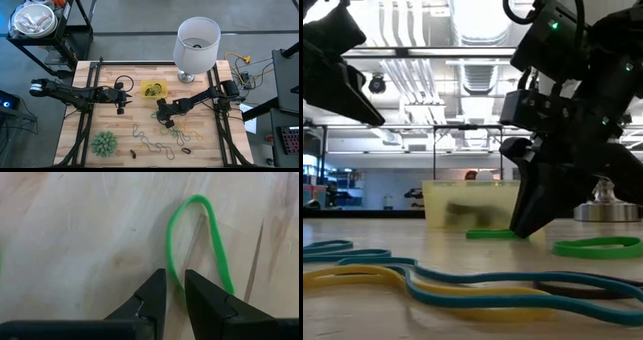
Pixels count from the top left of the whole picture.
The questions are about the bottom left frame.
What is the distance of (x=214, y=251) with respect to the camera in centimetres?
12.0

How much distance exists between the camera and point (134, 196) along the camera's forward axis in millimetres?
115

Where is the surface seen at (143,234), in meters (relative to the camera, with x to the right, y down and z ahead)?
(-0.003, -0.012, 0.113)

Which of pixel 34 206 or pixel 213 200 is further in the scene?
pixel 213 200

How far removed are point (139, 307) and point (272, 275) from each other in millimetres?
103

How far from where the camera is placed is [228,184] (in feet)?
0.420

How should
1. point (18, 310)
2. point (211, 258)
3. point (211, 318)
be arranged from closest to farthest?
1. point (211, 318)
2. point (18, 310)
3. point (211, 258)

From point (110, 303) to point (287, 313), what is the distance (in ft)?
0.362

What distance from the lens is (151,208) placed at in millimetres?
116

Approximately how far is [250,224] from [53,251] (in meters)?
0.119

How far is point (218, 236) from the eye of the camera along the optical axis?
0.121m

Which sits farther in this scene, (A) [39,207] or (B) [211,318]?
(A) [39,207]

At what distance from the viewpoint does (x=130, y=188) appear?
0.115m

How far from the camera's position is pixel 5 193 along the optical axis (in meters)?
0.102

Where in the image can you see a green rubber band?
(201, 234)

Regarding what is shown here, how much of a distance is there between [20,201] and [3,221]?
13 millimetres

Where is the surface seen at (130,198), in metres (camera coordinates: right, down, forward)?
(-0.010, -0.034, 0.114)

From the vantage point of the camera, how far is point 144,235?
0.371 ft
